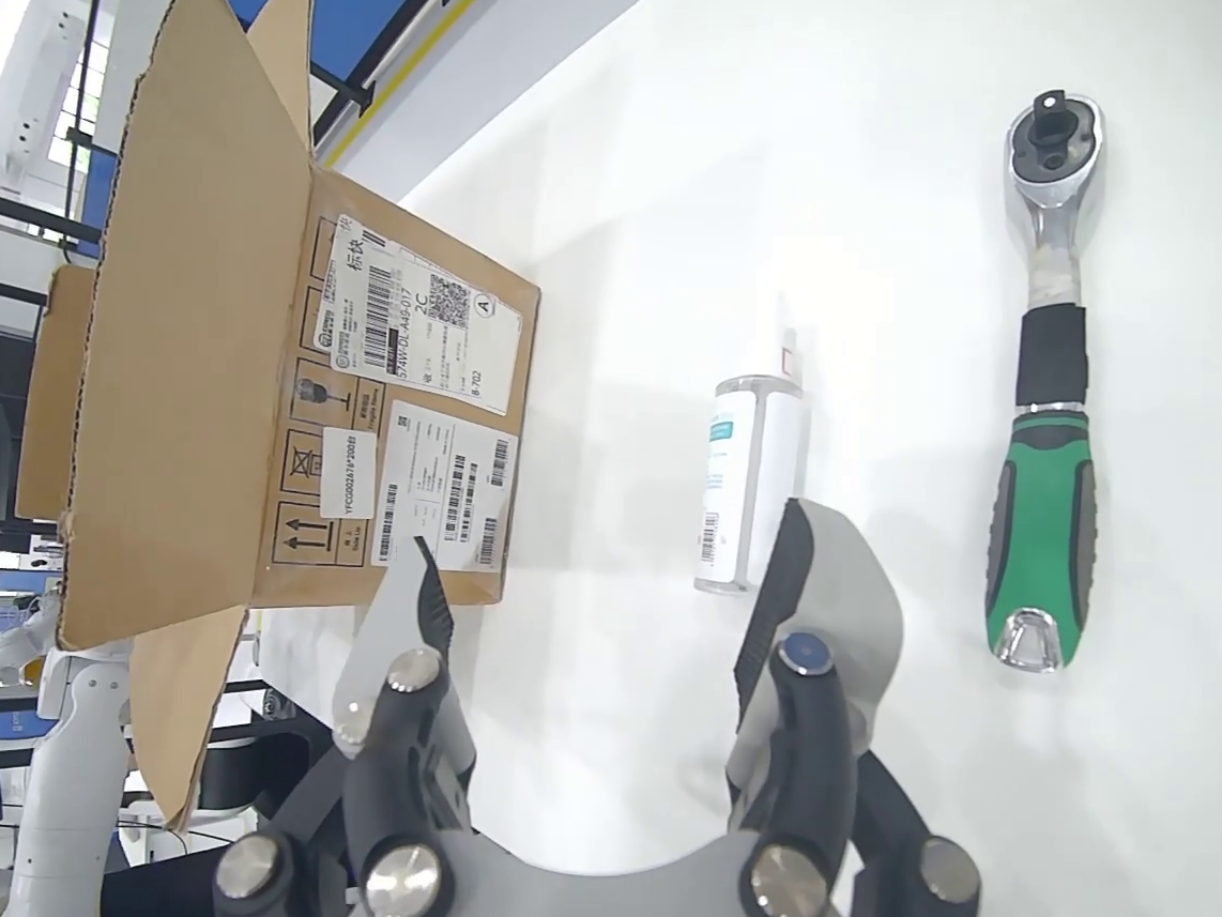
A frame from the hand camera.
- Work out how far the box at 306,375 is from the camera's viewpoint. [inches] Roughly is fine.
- From the lens, the box at 306,375 is about 11 inches away.
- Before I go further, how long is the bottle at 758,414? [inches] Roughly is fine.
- The estimated length of the bottle at 758,414 is 4 inches.
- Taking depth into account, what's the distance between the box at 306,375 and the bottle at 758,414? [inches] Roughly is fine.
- The bottle at 758,414 lies at a distance from the box at 306,375 of about 9 inches.
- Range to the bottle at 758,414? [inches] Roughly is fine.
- As far as I can tell, the bottle at 758,414 is 9 inches from the camera.
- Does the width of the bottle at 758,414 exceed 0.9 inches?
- yep
